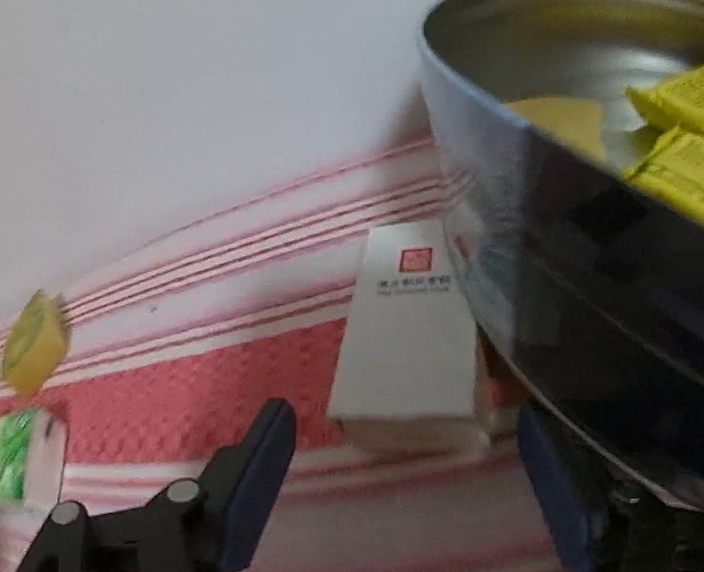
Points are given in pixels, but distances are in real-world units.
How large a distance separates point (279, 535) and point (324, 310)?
9.6cm

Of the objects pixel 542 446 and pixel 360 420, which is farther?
pixel 360 420

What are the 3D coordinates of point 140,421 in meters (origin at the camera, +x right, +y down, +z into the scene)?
(-0.105, 0.063, 0.183)

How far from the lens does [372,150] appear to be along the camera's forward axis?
262mm

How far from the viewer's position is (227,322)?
0.204 m

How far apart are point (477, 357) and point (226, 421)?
10.5cm

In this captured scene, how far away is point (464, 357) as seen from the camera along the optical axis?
12.3 cm

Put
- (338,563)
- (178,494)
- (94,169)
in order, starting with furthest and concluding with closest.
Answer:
(94,169)
(338,563)
(178,494)

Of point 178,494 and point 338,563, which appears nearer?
point 178,494

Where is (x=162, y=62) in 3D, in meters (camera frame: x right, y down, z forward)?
(-0.118, -0.134, 0.215)

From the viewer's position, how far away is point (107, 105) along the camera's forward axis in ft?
0.750

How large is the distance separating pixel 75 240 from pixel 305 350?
249 mm

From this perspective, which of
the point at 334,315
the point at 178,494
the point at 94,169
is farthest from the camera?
the point at 94,169

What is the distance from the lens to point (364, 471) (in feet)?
0.436

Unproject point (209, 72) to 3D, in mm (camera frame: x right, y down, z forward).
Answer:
(-89, -127, 224)

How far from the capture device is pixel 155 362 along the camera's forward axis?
20.4 centimetres

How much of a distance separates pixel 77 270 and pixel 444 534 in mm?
340

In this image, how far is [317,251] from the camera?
0.705ft

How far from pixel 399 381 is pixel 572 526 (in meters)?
0.069

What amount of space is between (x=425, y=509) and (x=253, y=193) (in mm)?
226

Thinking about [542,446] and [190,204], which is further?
[190,204]

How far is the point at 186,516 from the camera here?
0.069 metres

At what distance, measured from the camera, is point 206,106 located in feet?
0.782
